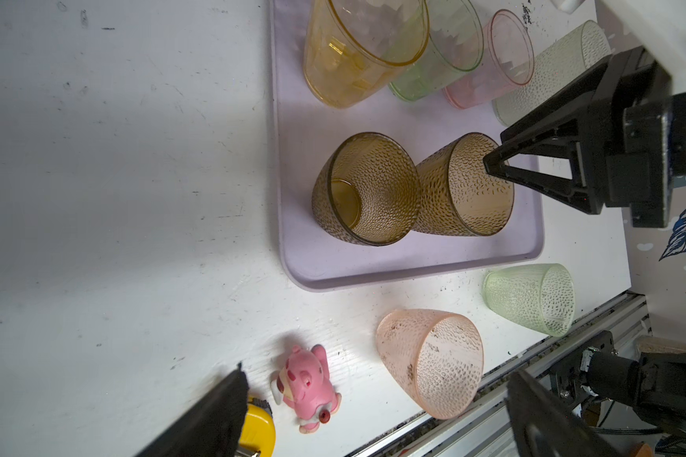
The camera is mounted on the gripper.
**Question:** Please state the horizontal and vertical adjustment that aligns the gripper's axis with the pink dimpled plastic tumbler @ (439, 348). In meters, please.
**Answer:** right: 0.064 m and down: 0.127 m

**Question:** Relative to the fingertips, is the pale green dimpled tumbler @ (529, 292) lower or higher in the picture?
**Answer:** higher

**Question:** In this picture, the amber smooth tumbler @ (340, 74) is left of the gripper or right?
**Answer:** left

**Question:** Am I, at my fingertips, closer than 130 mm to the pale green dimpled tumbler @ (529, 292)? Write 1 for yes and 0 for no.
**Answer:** 0

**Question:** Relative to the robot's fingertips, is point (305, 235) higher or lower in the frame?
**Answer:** higher

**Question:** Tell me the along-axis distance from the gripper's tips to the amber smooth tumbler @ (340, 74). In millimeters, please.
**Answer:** roughly 165 mm

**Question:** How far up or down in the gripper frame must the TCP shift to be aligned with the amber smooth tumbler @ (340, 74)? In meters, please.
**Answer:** up: 0.096 m

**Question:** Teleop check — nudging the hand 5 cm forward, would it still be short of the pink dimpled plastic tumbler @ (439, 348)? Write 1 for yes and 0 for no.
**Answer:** 1

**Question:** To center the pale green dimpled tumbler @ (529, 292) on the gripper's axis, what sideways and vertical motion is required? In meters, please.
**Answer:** right: 0.163 m and down: 0.093 m

